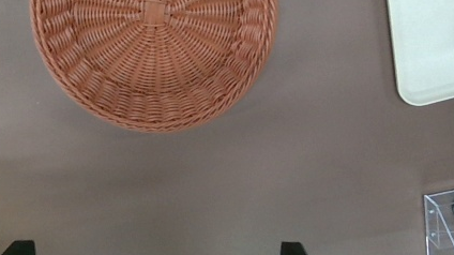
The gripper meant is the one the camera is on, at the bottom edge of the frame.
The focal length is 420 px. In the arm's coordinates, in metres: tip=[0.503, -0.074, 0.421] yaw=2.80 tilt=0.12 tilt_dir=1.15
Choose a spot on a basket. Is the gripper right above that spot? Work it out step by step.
Basket: pixel (154, 2)
Spot straight below the gripper: (184, 66)
Offset right in the image ≈ -0.036 m
Offset up in the image ≈ 0.084 m
Image right, in the arm's axes = (cos(yaw), sin(yaw)) = (cos(2.80), sin(2.80)) = (-0.942, 0.335)
Image up, in the arm's axes = (-sin(yaw), cos(yaw)) = (-0.335, -0.942)
Move = offset right × image right + offset up × image up = -0.036 × (-0.942, 0.335) + 0.084 × (-0.335, -0.942) = (0.006, -0.091) m
Goal = tip + move = (0.503, -0.074) + (0.006, -0.091) = (0.509, -0.165) m
Length of the move = √(0.006² + (-0.091)²) = 0.091 m
Lined up (within 0.02 m)? 0.091 ≥ 0.02, so no
